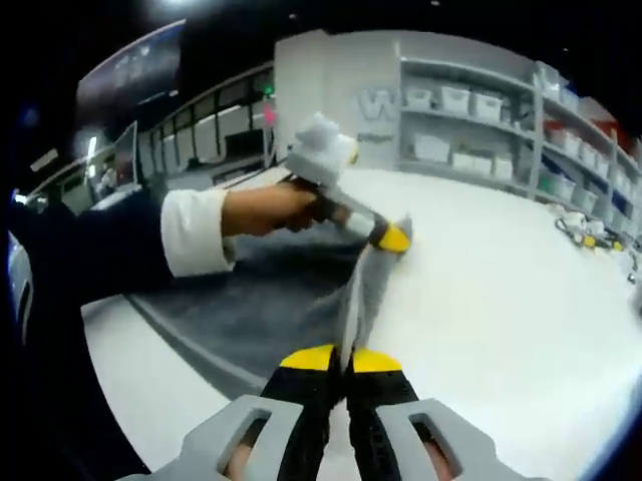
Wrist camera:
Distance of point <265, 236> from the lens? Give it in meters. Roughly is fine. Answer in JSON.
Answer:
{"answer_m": 0.37}
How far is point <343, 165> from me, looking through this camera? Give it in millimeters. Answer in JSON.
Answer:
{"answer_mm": 220}
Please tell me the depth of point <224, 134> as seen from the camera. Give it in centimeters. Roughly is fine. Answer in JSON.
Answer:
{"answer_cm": 339}
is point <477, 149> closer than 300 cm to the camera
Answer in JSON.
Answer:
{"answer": true}
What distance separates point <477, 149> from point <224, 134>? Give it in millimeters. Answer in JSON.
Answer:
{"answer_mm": 4324}
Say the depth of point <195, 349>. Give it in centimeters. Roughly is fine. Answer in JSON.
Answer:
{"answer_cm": 16}
